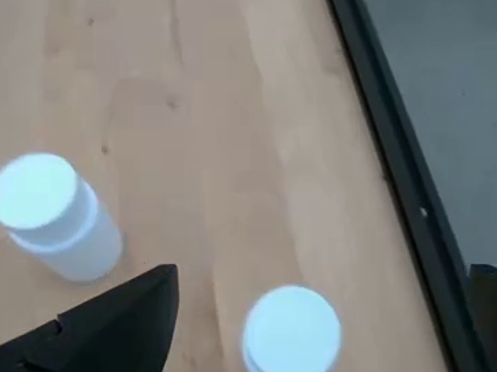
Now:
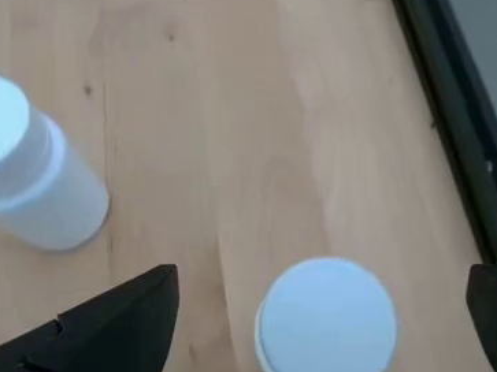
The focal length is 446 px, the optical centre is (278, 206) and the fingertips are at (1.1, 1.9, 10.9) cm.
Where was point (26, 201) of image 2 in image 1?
[69, 246]
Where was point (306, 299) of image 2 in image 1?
[277, 315]
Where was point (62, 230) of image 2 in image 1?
[90, 266]
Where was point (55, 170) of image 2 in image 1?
[90, 222]
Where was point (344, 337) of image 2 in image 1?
[305, 344]
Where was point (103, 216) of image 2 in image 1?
[119, 253]
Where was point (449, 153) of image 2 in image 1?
[395, 202]
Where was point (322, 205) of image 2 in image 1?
[295, 245]
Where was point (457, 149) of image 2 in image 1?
[400, 198]
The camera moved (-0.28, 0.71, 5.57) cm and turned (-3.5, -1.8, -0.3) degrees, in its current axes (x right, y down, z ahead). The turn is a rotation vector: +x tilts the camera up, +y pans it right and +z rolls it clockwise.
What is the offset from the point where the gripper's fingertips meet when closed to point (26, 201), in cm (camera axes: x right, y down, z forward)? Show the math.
In image 1: (69, 246)
Lens distortion: small
With the camera's turn undone = (69, 246) rotated by (3.5, 1.8, 0.3) degrees = (86, 217)
Disparity in x = 86 - 26 = 60 px
Pixels from centre = 86 - 278 = -192 px
Depth = (focal length · move right - pixels from centre · move ahead) / disparity = (446 · (-0.28) - (-192) · 5.57) / 60 = (-124.88 - (-1069.44)) / 60 = 944.56 / 60 = 15.7 cm
Right of the camera = (x - centre x) · depth / focal length = (26 - 278) · 15.7 / 446 = -8.9 cm
Down from the camera = (y - centre y) · depth / focal length = (201 - 206) · 15.7 / 446 = -0.2 cm
Offset = (right, down, depth) - fingertips = (-8.9, -0.2, 15.7) - (1.1, 1.9, 10.9) = (-10.0, -2.1, 4.8) cm
If I closed now, would that point be between the fingertips? no
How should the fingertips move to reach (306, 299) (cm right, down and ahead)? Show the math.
In image 1: (277, 315)
Lens distortion: small
With the camera's turn undone = (277, 315) rotated by (3.5, 1.8, 0.3) degrees = (290, 287)
Disparity in x = 290 - 306 = -16 px
Pixels from centre = 290 - 278 = 12 px
Depth = (focal length · move right - pixels from centre · move ahead) / disparity = (446 · (-0.28) - 12 · 5.57) / (-16) = (-124.88 - 66.84) / (-16) = -191.72 / (-16) = 12.0 cm
Right of the camera = (x - centre x) · depth / focal length = (306 - 278) · 12.0 / 446 = 0.8 cm
Down from the camera = (y - centre y) · depth / focal length = (299 - 206) · 12.0 / 446 = 2.5 cm
Offset = (right, down, depth) - fingertips = (0.8, 2.5, 12.0) - (1.1, 1.9, 10.9) = (-0.3, 0.6, 1.1) cm
If I closed now, would that point be between the fingertips? maybe
